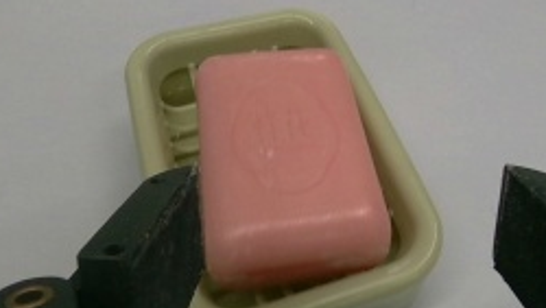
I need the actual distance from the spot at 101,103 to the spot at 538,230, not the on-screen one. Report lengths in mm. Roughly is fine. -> 182 millimeters
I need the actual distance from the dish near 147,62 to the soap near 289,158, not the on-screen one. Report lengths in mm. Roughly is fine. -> 74 millimeters
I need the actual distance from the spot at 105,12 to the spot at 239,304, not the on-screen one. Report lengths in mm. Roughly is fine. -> 175 millimeters
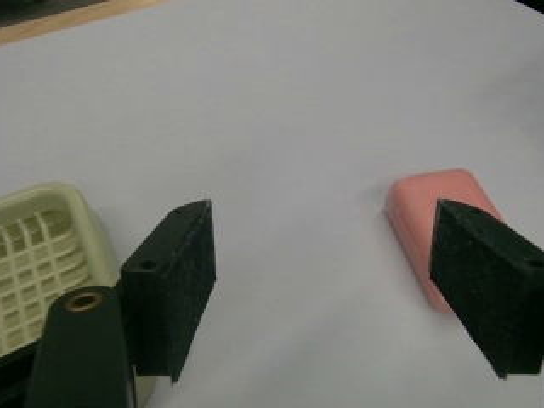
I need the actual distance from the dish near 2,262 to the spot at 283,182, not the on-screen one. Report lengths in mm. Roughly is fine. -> 159 millimeters
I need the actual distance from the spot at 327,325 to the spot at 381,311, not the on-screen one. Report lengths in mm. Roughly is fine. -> 30 millimeters
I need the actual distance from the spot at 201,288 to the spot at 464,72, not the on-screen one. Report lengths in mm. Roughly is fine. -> 324 millimeters
